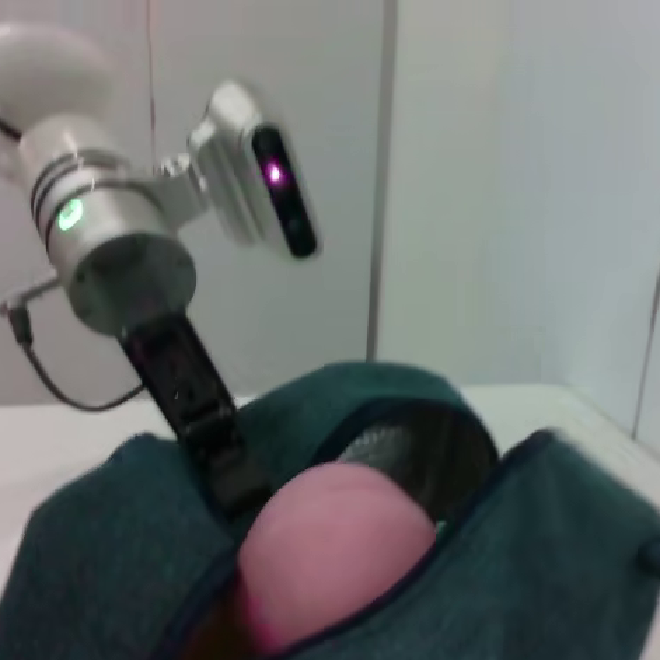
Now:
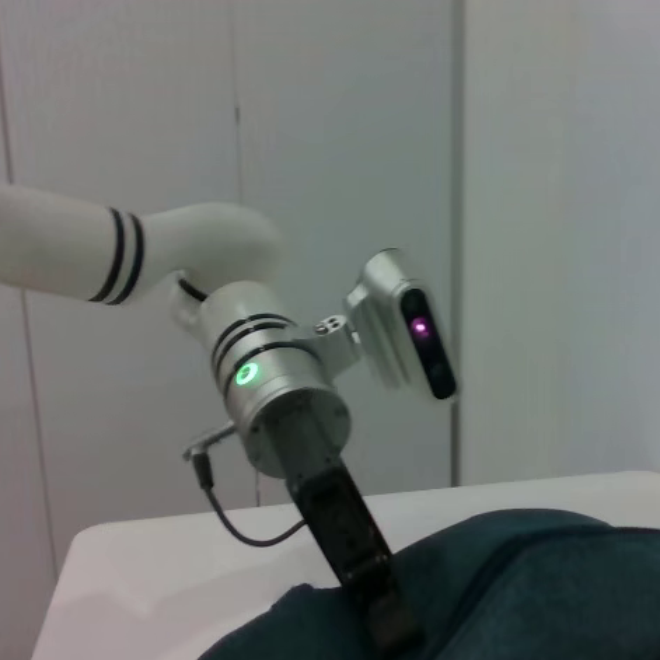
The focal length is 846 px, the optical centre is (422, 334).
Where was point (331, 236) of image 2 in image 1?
hidden
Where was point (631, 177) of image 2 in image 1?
[561, 70]
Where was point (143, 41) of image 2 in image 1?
out of view
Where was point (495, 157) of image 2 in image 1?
[424, 41]
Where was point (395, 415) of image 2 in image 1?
[308, 314]
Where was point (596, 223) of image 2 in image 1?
[522, 120]
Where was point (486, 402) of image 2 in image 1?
[401, 306]
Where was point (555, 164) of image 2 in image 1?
[485, 52]
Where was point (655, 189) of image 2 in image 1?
[584, 85]
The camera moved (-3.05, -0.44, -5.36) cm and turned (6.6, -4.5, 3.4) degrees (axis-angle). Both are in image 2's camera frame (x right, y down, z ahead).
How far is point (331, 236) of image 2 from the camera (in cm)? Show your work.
In image 1: hidden, so can't triangulate
Estimated depth ≈ 137.5 cm
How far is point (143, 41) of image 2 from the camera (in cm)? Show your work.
In image 1: out of view, so can't triangulate
Estimated depth ≈ 127.8 cm
